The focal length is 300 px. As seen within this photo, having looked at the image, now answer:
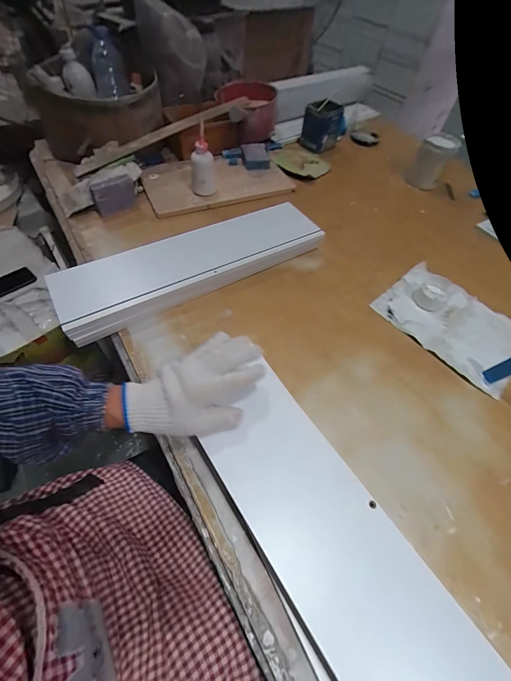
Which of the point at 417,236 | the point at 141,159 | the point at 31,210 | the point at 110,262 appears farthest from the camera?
the point at 31,210

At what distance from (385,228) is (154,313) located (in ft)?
1.973

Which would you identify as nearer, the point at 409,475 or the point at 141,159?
the point at 409,475

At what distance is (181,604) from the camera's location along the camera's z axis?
0.400 metres

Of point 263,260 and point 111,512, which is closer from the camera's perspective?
point 111,512

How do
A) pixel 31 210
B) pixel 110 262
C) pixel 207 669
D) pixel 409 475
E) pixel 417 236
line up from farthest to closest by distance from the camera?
pixel 31 210
pixel 417 236
pixel 110 262
pixel 409 475
pixel 207 669

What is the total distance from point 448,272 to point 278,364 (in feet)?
1.534

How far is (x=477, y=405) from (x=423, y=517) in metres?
0.219

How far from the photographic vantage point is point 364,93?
1.143 m

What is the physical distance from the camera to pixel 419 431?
1.556 feet

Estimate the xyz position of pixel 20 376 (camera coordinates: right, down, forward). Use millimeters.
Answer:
(-236, 36, 299)

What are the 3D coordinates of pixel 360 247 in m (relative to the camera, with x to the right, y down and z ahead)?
(0.250, -0.223, 0.714)

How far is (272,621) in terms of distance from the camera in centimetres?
33.5

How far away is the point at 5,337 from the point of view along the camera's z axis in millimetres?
821

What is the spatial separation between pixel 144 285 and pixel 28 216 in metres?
0.852

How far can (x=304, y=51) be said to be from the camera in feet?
3.473

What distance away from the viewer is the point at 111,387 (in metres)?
0.345

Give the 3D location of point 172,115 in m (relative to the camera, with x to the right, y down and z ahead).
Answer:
(-0.245, -0.667, 0.885)

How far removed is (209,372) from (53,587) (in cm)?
27.5

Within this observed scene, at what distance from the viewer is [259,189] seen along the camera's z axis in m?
0.816

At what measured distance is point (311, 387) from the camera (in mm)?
509

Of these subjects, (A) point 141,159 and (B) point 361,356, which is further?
(A) point 141,159

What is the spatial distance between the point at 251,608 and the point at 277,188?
34.98 inches
